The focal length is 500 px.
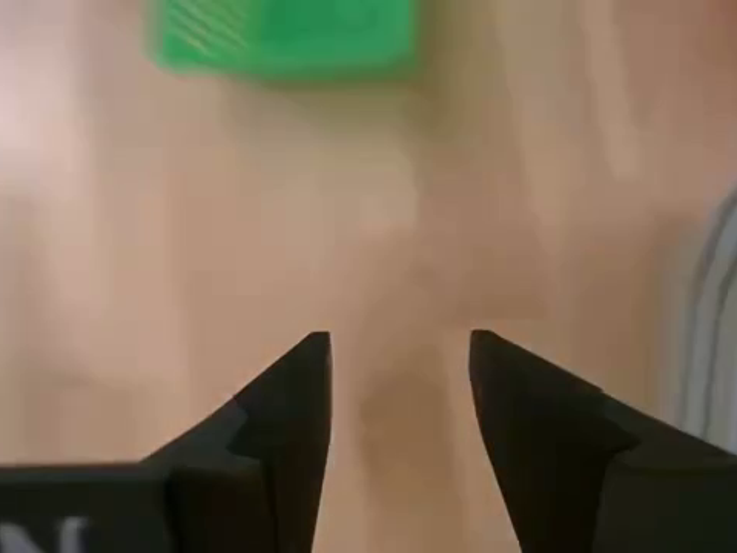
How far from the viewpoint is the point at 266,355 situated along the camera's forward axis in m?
0.255

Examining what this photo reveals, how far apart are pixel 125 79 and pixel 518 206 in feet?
0.776

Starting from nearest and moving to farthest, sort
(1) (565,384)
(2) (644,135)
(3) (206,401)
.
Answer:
(1) (565,384) < (2) (644,135) < (3) (206,401)

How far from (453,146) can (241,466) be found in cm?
19.1

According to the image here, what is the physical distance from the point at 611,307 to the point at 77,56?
0.330 meters

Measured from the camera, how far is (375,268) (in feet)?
0.764

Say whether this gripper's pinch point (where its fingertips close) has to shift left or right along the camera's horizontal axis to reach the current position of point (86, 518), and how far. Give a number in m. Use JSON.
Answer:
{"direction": "left", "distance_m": 0.028}

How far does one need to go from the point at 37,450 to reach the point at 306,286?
218 mm

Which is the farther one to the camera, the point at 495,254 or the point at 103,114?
the point at 103,114

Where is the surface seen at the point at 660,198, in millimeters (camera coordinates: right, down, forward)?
(113, -30, 194)

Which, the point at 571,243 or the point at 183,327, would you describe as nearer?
the point at 571,243

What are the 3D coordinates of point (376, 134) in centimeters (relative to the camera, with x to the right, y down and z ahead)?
(0.4, -6.6, 23.3)

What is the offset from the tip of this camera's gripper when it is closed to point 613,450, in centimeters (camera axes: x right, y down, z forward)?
(2.1, 0.2, -4.9)

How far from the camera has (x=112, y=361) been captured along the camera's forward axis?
0.291m

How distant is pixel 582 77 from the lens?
203 mm

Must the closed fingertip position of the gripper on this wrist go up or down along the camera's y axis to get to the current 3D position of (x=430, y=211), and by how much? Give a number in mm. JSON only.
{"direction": "up", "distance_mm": 48}

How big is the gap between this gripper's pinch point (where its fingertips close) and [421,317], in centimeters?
11.7

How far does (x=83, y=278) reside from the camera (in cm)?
30.0

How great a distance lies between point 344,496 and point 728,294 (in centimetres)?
18.4

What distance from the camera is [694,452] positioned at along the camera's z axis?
0.061 meters

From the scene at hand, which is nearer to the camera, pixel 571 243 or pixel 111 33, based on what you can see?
pixel 571 243

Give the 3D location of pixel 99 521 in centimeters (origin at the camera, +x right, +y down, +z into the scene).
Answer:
(-1.9, 1.7, 3.4)

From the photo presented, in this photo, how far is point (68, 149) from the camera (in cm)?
30.5

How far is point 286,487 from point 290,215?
19.7 cm

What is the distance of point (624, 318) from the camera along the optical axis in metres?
0.196

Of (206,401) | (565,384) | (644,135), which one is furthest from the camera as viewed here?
(206,401)

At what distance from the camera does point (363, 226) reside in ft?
0.772
